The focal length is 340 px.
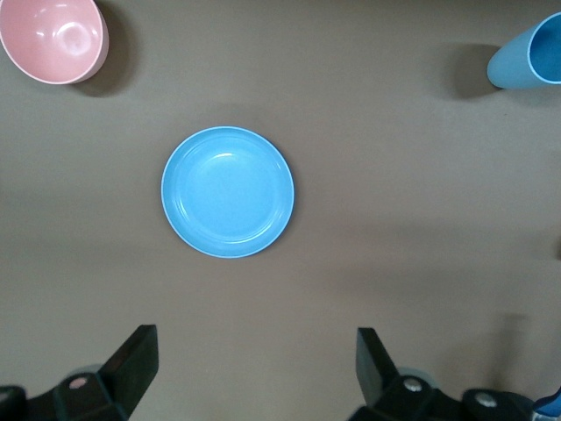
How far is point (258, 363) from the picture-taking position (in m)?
0.58

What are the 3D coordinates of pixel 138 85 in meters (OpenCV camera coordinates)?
(-0.214, -0.188, 0.501)

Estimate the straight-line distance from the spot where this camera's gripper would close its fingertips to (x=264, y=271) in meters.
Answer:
0.39

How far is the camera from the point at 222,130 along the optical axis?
0.50 metres

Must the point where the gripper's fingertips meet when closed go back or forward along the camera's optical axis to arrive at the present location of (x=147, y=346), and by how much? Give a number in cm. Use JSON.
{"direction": "back", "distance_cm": 2.5}

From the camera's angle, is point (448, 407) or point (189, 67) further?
point (189, 67)

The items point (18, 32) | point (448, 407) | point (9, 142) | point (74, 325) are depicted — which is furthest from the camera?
point (74, 325)

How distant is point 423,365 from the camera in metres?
0.58

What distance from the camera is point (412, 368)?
0.58m

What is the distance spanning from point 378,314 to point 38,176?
590 mm

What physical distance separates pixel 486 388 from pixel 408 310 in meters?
0.21

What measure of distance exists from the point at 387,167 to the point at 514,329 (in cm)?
35.5

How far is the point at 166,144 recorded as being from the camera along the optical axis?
517 mm

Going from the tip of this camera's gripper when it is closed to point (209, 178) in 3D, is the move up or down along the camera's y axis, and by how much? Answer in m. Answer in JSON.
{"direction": "up", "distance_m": 0.111}

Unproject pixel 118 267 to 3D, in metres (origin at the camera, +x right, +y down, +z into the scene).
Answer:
(-0.270, 0.091, 0.555)

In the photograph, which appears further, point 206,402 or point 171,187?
point 206,402

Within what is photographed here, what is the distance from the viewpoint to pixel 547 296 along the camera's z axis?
0.55 metres

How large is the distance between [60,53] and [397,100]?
0.49m

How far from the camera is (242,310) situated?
56.5cm

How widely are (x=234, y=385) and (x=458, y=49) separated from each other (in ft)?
2.12

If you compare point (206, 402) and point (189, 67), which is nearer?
point (189, 67)

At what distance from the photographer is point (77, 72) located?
48.2 cm

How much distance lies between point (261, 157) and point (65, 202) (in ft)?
1.06

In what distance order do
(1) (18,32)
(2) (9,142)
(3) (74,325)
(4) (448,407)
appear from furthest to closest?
(3) (74,325) → (2) (9,142) → (1) (18,32) → (4) (448,407)

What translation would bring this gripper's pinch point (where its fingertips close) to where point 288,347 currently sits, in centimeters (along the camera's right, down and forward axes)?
(2.1, 17.2, 41.3)

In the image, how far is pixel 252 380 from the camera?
0.59m

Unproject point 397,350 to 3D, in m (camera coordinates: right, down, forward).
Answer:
(0.195, 0.236, 0.574)
